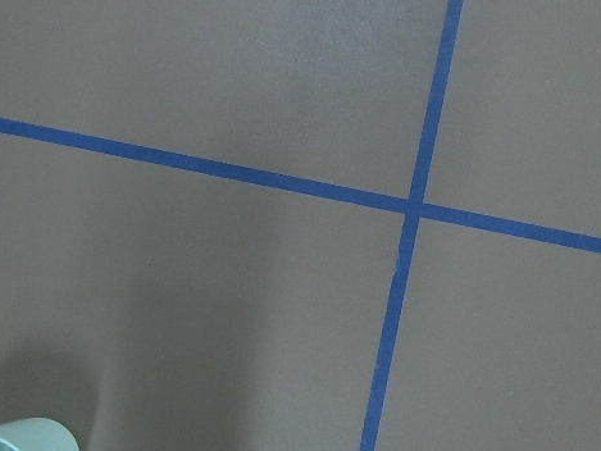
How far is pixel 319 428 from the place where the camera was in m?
0.395

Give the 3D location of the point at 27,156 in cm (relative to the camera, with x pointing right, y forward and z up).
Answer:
(-19.0, 40.5, 4.8)

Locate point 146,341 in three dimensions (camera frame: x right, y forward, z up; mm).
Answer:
(-104, 397, -79)

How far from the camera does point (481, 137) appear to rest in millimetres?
412

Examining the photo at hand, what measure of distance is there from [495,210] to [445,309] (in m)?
0.076

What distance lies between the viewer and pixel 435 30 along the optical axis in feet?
1.370

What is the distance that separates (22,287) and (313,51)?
258 mm

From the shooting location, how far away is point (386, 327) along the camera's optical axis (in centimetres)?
40.2

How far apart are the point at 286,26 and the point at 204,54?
2.39 inches

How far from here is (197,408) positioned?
15.51 inches

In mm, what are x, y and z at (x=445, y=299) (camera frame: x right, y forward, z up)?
(98, 404, -50)

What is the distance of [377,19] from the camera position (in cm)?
41.7

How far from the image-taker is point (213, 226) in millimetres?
404

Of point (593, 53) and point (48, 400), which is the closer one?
point (48, 400)

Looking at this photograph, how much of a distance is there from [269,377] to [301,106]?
0.612 feet

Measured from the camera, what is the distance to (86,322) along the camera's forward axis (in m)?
0.397

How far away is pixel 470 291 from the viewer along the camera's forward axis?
1.326ft

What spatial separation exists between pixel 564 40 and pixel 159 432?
38.7cm

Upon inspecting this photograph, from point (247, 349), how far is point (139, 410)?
0.084 meters
